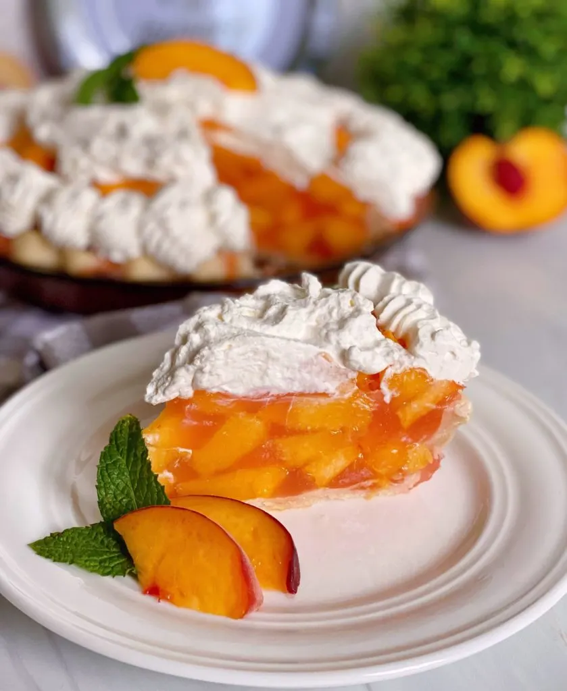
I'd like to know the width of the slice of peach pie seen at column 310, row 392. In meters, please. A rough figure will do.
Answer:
0.07 m
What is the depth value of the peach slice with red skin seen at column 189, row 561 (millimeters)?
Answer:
396 mm
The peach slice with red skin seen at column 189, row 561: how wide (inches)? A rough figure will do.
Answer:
1 in
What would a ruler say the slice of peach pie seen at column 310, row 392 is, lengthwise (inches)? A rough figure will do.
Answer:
5 in
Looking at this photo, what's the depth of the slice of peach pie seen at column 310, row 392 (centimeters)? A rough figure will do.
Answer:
43 cm
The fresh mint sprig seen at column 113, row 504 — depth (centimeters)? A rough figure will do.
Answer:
42 cm
